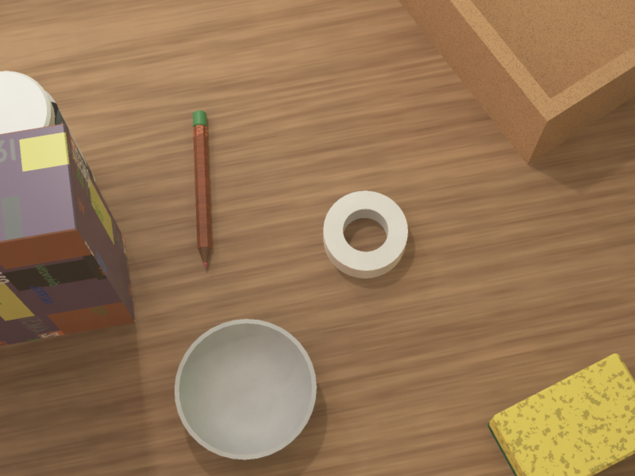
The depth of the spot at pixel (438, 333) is 77.2 cm.
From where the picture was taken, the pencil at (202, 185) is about 79.8 cm away.
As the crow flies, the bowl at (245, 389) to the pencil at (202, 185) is 15.1 cm.
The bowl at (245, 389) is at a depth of 75.6 cm.
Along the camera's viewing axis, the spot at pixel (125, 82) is 83.6 cm out.
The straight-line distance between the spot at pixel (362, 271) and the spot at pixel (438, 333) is 6.9 cm.
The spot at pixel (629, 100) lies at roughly 83.0 cm from the camera.
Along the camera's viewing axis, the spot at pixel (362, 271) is 77.0 cm out.
